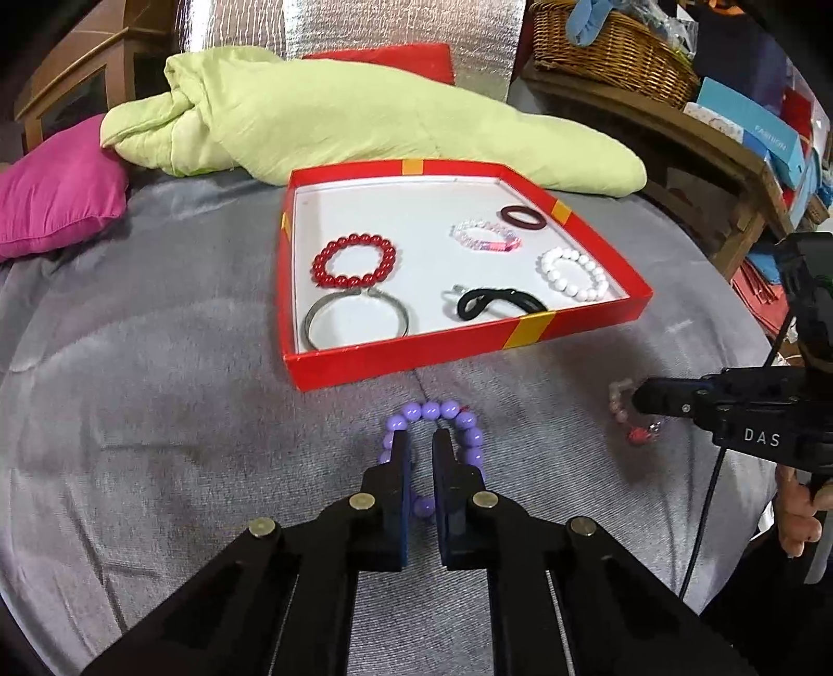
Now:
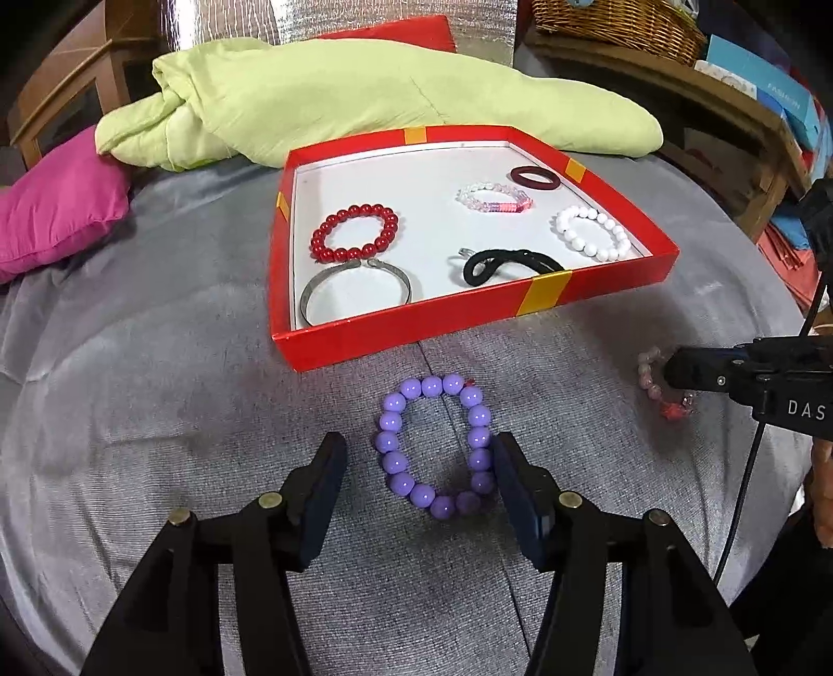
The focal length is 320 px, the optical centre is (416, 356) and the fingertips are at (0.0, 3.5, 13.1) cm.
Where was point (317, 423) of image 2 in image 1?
[322, 440]
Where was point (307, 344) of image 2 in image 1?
[313, 366]
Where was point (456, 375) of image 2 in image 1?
[453, 401]
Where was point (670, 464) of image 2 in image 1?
[639, 483]
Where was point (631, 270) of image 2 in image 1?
[608, 311]
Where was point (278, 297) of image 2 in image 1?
[282, 318]
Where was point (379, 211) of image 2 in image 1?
[378, 242]
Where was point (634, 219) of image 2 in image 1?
[613, 262]
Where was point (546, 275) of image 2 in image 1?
[532, 314]
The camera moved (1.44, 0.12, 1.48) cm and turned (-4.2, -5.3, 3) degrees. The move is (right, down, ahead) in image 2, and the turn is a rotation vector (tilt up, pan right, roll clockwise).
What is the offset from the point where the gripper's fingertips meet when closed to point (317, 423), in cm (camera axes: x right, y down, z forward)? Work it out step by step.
Match in image 1: (322, 440)
Lens distortion: small
With the camera's turn undone = (322, 440) rotated by (4.2, 5.3, -3) degrees = (358, 418)
Shift in x = 358 - 317 = 41 px
Pixels from centre = 358 - 416 = -58 px
Depth = (focal length · move right - pixels from centre · move ahead) / shift = (320 · 1.44 - (-58) · 1.48) / 41 = (460.8 - (-85.84)) / 41 = 546.64 / 41 = 13.3 cm
Right of the camera ≈ -4.3 cm
Down from the camera ≈ 2.9 cm
Offset = (right, down, depth) - fingertips = (-4.3, 2.9, 13.3) - (0.0, 3.5, 13.1) = (-4.3, -0.6, 0.2) cm
Between the fingers? maybe
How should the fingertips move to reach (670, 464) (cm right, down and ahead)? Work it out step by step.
Match in image 1: (639, 483)
Lens distortion: too large to triangulate
Depth ≈ 11.4 cm
Right of the camera ≈ 12.6 cm
Down from the camera ≈ 5.3 cm
Offset = (right, down, depth) - fingertips = (12.6, 5.3, 11.4) - (0.0, 3.5, 13.1) = (12.6, 1.8, -1.7) cm
Between the fingers? no
